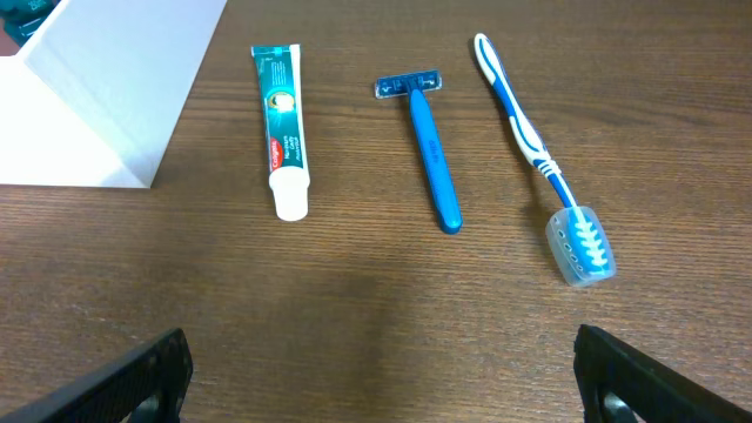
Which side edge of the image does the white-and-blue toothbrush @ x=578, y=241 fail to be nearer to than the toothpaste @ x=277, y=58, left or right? Left.
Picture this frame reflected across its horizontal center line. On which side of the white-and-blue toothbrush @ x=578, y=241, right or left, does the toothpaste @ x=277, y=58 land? Left.
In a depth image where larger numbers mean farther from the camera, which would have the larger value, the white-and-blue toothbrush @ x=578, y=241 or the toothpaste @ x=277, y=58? The toothpaste.
